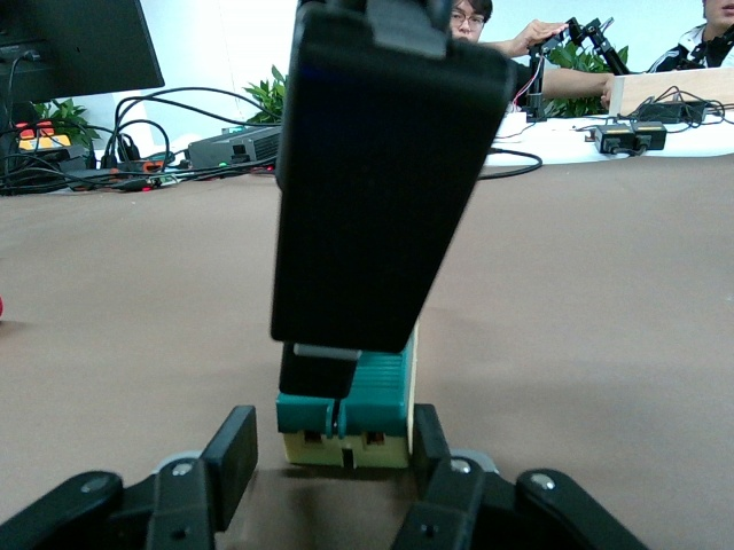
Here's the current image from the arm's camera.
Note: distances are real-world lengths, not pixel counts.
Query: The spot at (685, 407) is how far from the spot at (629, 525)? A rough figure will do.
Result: 6cm or so.
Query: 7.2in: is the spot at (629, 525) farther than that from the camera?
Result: No.
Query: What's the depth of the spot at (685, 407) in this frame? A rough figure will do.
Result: 17cm, roughly.
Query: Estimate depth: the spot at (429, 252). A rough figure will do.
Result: Close to 10cm.
